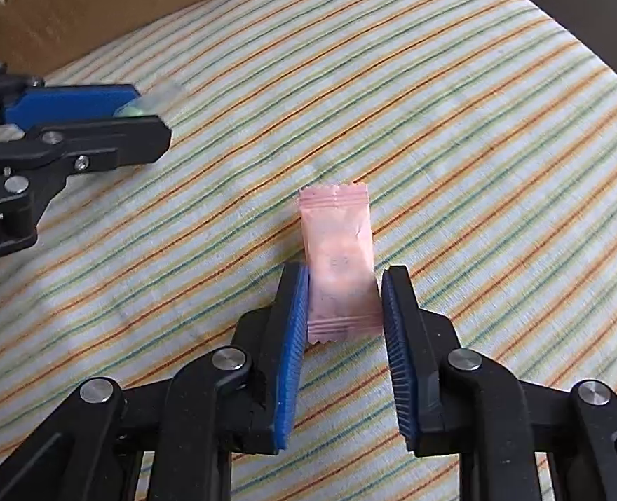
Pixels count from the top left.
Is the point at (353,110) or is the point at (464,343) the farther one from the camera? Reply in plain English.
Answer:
Looking at the point at (353,110) and the point at (464,343), the one further back is the point at (353,110).
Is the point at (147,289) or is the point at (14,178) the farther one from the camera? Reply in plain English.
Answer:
Looking at the point at (147,289) and the point at (14,178), the one further back is the point at (147,289).
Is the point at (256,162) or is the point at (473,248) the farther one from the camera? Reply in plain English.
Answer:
Looking at the point at (256,162) and the point at (473,248), the one further back is the point at (256,162).
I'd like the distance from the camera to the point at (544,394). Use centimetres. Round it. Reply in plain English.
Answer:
Measured from the camera, the point at (544,394) is 7 cm away.
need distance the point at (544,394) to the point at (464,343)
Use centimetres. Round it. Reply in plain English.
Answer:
Taking depth into account, the point at (544,394) and the point at (464,343) are 5 cm apart.
